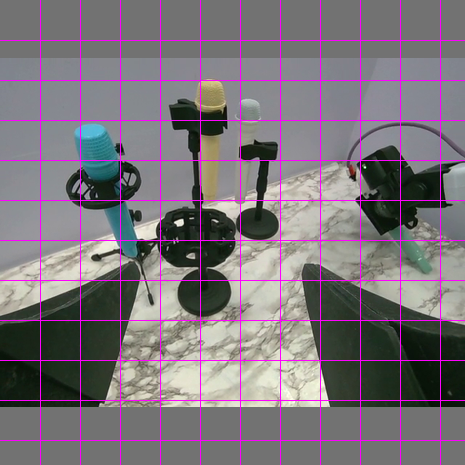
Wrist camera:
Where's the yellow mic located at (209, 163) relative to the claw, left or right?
left
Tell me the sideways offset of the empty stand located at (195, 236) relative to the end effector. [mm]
left by 49mm
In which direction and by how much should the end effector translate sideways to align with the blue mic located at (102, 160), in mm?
left by 157mm
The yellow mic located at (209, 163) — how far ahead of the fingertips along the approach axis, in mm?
366mm
